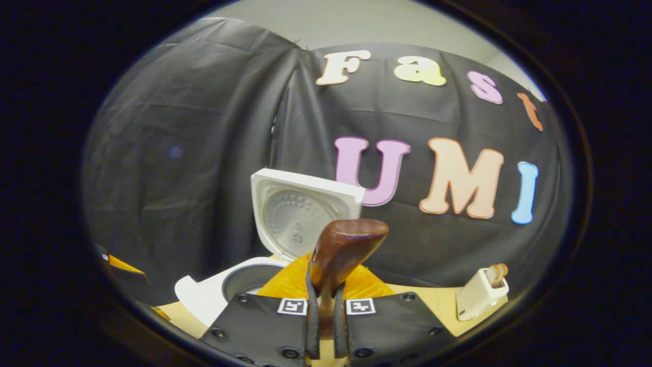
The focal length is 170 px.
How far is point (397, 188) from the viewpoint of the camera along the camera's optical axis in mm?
571

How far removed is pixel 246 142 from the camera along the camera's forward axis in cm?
63.5

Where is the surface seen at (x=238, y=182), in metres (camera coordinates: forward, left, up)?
(0.636, 0.372, 0.030)

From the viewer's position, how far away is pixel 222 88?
429 mm

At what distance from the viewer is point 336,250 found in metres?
0.073

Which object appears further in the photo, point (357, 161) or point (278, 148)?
point (278, 148)

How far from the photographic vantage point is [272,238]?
1.110 ft

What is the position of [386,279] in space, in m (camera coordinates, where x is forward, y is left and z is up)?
(0.590, -0.279, -0.467)

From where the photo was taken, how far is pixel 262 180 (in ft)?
0.946

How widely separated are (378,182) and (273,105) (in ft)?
2.086

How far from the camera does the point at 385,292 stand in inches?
3.07

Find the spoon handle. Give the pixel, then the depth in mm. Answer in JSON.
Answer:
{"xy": [346, 250], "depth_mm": 72}

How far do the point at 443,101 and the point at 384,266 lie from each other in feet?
2.763

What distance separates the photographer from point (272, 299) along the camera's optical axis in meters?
0.066

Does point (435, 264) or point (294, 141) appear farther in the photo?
point (294, 141)

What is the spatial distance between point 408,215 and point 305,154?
52.9 cm

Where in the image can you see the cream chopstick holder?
(481, 293)

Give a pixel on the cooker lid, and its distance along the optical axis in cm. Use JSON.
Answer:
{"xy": [300, 219], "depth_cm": 29.7}

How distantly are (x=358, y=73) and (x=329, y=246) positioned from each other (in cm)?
86.4

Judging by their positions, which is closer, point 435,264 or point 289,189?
point 289,189
